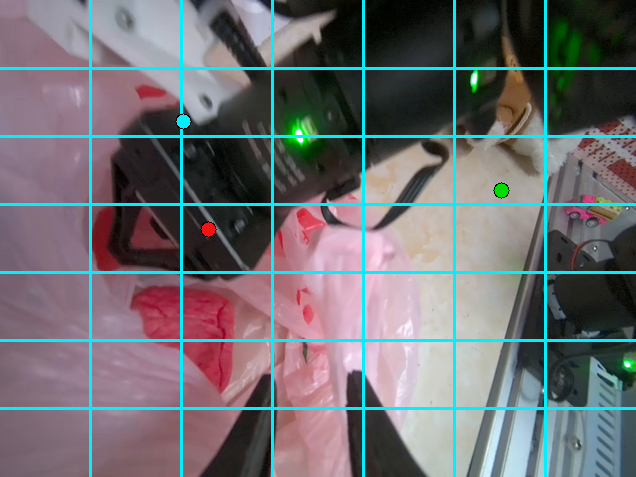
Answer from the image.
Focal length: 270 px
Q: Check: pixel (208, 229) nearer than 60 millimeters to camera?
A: Nope.
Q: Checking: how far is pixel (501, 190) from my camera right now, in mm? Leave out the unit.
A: 395
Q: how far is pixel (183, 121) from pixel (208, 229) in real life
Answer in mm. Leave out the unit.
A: 41
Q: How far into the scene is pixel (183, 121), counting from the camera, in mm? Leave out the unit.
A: 102
